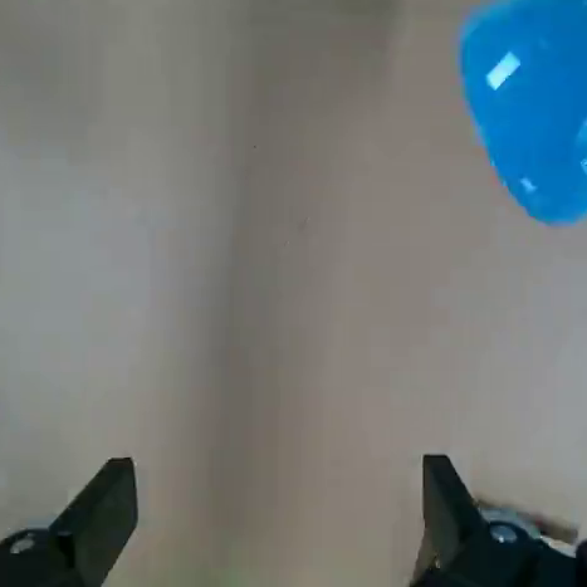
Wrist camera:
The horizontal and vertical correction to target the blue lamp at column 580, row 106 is 4.6 inches right and 4.8 inches up.
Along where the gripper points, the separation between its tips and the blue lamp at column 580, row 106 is 2.1 inches.
